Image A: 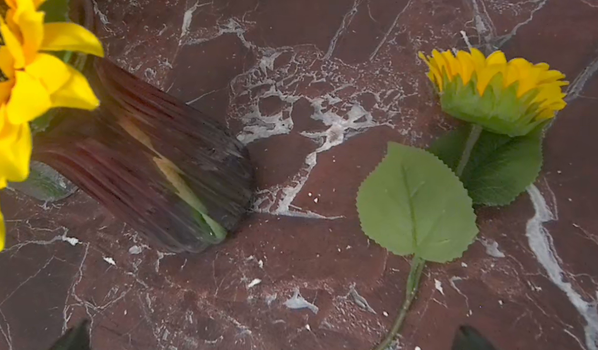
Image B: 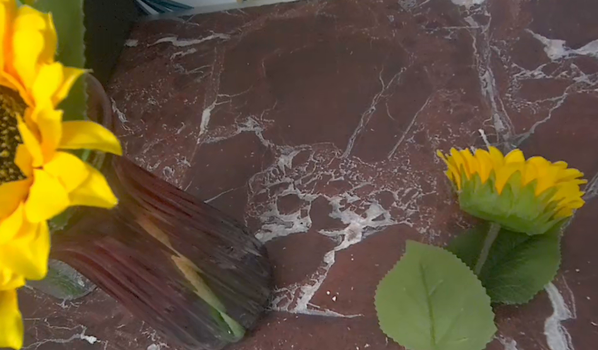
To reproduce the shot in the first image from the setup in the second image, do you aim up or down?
Down.

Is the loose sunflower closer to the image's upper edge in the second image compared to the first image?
No.

